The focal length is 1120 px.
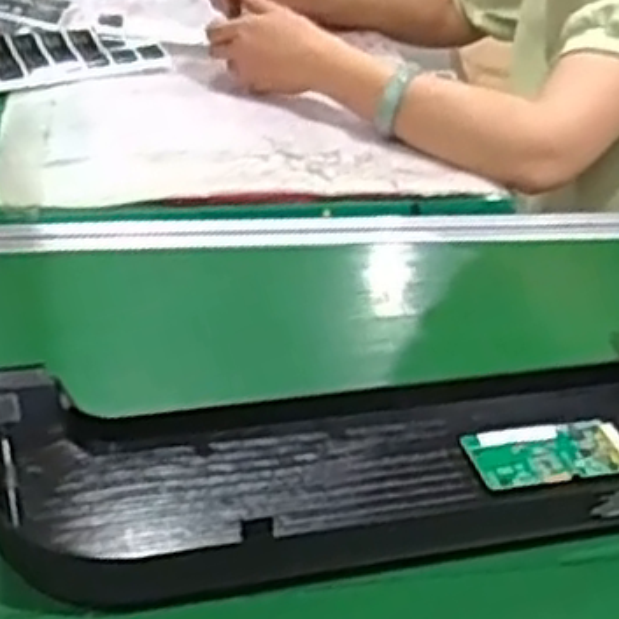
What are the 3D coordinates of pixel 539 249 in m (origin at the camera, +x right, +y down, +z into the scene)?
(0.188, -0.049, 0.918)

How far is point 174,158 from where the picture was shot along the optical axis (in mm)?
976

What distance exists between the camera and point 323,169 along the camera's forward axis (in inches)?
37.95

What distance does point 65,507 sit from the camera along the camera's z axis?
59.4cm

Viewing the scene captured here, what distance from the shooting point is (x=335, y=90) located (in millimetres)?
1081

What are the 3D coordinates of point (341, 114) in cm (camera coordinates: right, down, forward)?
(3.0, -18.5, 108.0)

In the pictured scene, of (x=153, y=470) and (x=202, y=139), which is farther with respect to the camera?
(x=202, y=139)

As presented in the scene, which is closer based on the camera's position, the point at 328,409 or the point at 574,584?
the point at 574,584

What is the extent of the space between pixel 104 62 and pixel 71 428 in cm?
58.0

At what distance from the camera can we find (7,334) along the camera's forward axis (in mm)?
790

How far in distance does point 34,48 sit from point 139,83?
114 millimetres

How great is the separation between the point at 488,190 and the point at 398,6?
1.493 feet

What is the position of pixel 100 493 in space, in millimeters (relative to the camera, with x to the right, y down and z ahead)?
(-113, 100, 607)

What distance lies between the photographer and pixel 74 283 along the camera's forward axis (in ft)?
2.71

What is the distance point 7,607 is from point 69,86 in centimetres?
66.7

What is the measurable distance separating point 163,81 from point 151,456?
0.58m

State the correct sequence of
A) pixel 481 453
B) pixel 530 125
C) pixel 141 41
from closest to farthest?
pixel 481 453
pixel 530 125
pixel 141 41

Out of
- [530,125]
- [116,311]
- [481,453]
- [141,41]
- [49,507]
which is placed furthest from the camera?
[141,41]

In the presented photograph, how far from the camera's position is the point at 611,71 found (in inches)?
37.84

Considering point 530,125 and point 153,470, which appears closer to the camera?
point 153,470

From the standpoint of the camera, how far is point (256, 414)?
68.3 cm

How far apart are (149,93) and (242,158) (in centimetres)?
18.8

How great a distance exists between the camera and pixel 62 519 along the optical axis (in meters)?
0.58
